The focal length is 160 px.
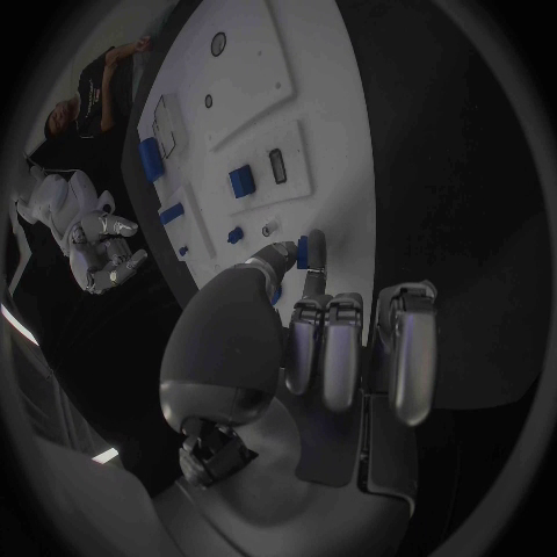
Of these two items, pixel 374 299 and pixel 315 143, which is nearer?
pixel 315 143

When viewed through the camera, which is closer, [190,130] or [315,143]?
[315,143]

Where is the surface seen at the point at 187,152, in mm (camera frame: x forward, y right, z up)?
(169, -132, 141)

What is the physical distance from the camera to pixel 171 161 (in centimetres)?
19.3

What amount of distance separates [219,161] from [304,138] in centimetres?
10.4

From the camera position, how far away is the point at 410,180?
8.7 centimetres

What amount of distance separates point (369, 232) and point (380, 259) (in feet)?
0.09

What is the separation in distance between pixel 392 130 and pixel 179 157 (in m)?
0.26

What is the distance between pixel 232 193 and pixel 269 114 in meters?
0.08

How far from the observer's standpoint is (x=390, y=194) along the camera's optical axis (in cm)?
10.0

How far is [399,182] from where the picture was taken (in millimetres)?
92

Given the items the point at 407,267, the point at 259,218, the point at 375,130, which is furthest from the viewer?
the point at 259,218

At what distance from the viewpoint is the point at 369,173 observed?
9.7 cm

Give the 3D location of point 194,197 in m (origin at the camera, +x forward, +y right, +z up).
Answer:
(0.203, -0.132, 0.098)

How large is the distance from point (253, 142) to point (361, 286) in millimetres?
151

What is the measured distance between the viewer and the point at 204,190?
0.619ft

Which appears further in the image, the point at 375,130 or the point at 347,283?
the point at 347,283

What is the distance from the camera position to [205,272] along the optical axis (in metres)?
0.29

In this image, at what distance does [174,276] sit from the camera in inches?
17.33

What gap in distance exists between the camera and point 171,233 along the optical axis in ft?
0.90

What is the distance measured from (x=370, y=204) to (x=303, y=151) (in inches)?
2.47

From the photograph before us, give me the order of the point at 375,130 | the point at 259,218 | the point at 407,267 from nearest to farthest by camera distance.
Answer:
the point at 375,130
the point at 407,267
the point at 259,218

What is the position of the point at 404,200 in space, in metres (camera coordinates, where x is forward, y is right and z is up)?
(0.096, 0.097, 0.050)
